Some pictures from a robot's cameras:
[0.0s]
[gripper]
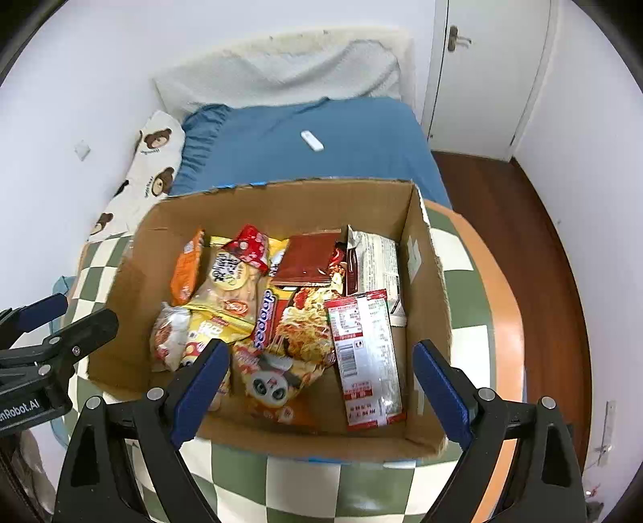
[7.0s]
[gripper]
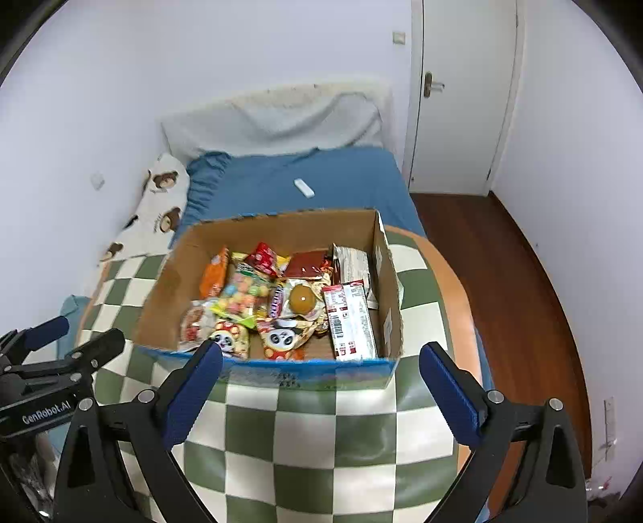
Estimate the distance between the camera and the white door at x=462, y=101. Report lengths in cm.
116.4 centimeters.
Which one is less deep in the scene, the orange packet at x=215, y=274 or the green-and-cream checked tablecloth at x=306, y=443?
The green-and-cream checked tablecloth.
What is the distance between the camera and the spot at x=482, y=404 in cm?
6.1 centimeters.
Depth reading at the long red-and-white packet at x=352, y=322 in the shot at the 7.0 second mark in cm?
30.9 centimeters.
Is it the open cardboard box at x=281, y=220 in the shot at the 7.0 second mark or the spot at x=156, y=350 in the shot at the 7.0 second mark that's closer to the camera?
The spot at x=156, y=350 in the shot at the 7.0 second mark.
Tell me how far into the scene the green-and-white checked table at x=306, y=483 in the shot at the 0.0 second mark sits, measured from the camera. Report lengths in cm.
18.1 centimeters.
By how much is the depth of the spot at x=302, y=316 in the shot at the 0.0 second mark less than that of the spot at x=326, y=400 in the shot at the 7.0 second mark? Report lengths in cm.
4.8 centimeters.
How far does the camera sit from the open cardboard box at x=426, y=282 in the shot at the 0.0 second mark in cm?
19.2 centimeters.
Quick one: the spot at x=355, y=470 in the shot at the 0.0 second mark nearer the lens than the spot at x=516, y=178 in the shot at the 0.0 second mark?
Yes.
